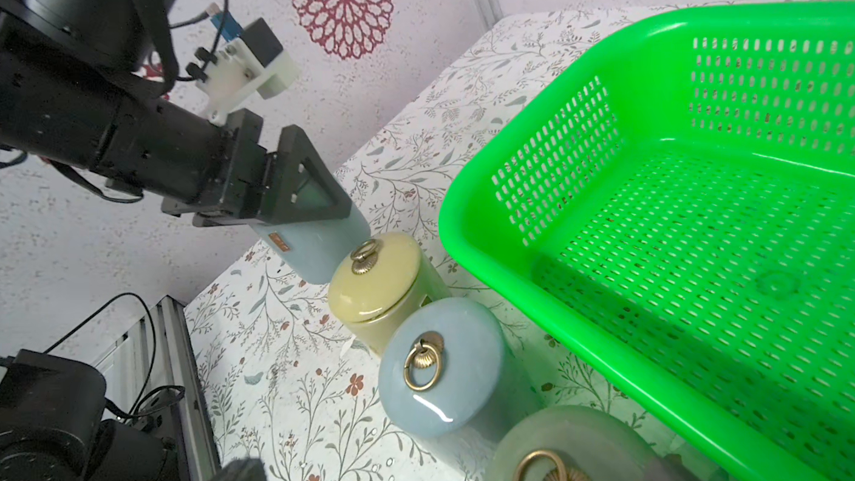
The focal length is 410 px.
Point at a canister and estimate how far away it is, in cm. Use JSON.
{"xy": [456, 393], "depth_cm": 21.4}
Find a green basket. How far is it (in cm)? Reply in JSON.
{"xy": [752, 208], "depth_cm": 30.3}
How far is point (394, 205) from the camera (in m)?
0.520
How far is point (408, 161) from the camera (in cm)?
57.5
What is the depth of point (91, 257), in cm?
56.6
